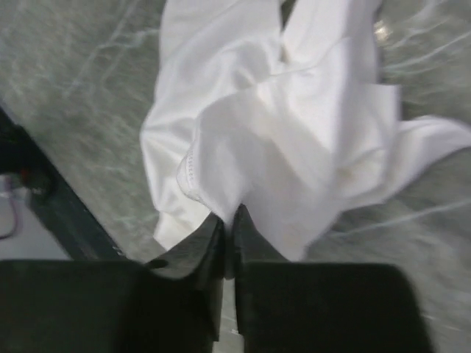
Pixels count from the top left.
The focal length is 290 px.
the cloth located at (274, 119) left/right of gripper: right
